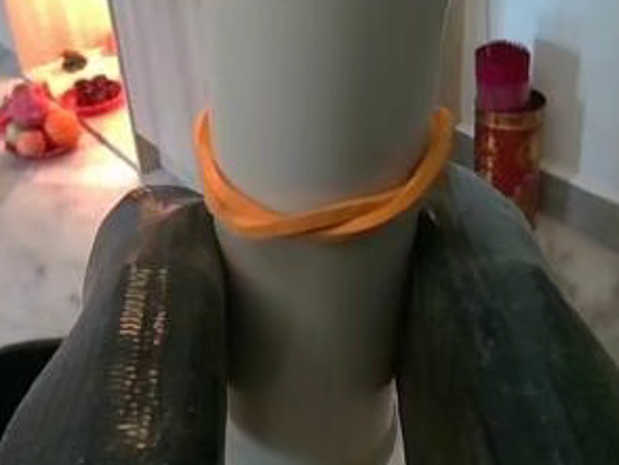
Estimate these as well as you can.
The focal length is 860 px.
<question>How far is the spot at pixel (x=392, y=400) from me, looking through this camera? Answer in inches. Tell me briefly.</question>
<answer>4.1 inches.</answer>
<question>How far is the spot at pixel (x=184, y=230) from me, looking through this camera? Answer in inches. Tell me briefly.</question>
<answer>3.2 inches.</answer>
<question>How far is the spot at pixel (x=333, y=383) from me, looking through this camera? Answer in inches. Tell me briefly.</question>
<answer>3.5 inches.</answer>
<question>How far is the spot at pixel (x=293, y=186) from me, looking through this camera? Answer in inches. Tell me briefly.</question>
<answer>2.9 inches.</answer>
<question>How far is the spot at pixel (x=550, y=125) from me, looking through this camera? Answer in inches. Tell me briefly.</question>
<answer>53.6 inches.</answer>
